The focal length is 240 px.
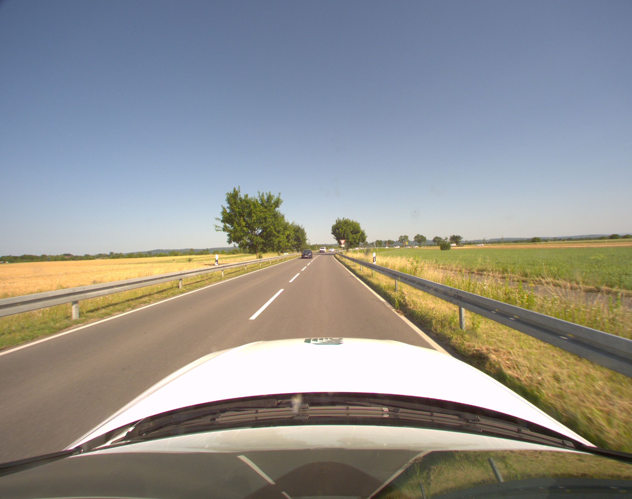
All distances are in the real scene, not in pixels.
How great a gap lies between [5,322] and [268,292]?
704 centimetres

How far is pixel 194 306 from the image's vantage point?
6495mm

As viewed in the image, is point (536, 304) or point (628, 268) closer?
point (536, 304)

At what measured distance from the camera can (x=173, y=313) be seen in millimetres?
5733

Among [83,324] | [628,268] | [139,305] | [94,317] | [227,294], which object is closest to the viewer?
[83,324]

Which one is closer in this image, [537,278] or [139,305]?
[139,305]

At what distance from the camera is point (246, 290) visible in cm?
880

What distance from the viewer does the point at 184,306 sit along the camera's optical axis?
648cm

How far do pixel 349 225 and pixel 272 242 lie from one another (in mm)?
28582

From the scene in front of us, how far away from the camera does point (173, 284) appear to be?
11273 mm

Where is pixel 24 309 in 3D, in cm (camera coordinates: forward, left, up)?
(449, 562, -115)

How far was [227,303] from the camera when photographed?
6683 millimetres

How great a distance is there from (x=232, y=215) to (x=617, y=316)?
3248 centimetres

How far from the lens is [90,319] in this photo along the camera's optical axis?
544 cm

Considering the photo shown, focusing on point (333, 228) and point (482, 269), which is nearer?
point (482, 269)

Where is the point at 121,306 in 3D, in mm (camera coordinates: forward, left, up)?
(6476, 5449, -1581)

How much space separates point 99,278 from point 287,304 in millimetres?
18029

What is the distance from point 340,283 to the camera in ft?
33.8

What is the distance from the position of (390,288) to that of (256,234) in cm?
2564

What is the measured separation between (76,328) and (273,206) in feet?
88.5

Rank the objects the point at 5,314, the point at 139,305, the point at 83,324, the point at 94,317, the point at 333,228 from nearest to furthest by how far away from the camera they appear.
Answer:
1. the point at 5,314
2. the point at 83,324
3. the point at 94,317
4. the point at 139,305
5. the point at 333,228

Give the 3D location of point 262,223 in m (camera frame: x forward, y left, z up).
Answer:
(30.38, 7.49, 3.12)

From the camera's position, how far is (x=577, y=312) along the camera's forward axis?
13.0 ft
